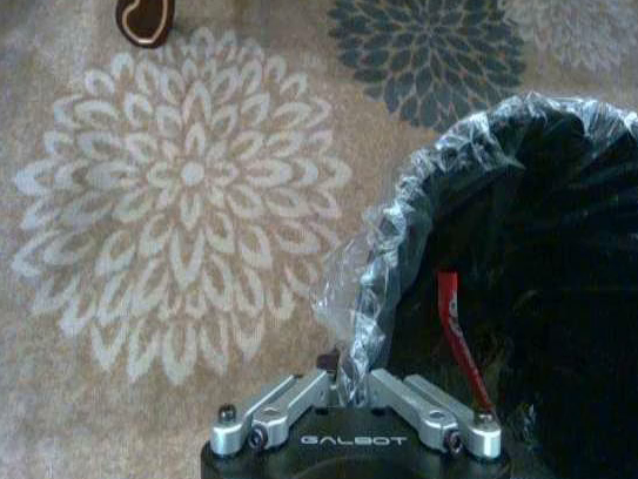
### Which one's nearer, pixel (228,284) or the bin at pixel (564,304)?
The nearer one is the bin at pixel (564,304).

### Pixel (375,406) vs pixel (160,410): is the first one farther from the camera?
Nope

### Say the depth of pixel (115,248).
I'd say 48.5 cm.

### From this vantage point, how far off is pixel (561,456)?
Depth: 27.9 cm.

### quick q: pixel (239,159) under 80 cm from the cam?
Yep

### Find the distance between pixel (319,393) and the camera.
About 14.8 cm.

